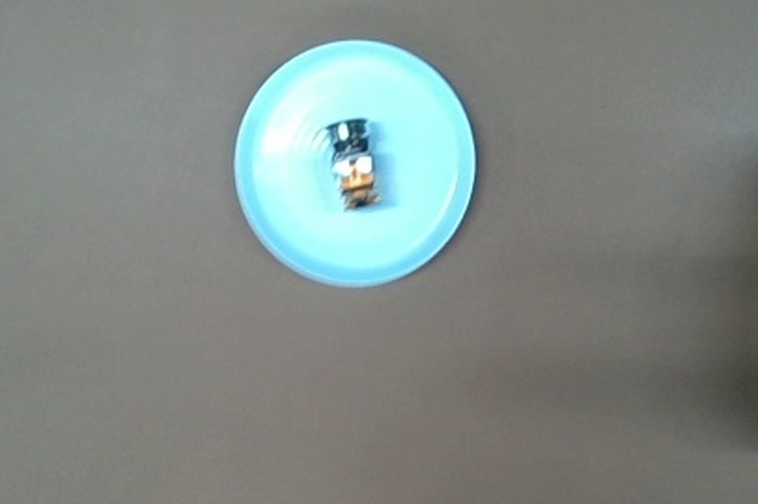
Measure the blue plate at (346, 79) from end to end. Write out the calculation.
Actual size ~ 18.6 cm
Edge pixels: (355, 42), (355, 286)
Size in pixels = 286 - 42 = 244 px
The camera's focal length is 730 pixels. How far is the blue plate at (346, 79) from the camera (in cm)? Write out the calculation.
Distance from the camera = focal length * actual size / size in pixels = 730 * 18.6 / 244 = 55.6 cm
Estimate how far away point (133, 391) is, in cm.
61.8
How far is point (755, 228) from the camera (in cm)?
56.4
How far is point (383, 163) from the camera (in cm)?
56.7
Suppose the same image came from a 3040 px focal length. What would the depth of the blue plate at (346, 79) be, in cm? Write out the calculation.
Distance from the camera = focal length * actual size / size in pixels = 3040 * 18.6 / 244 = 231.7 cm
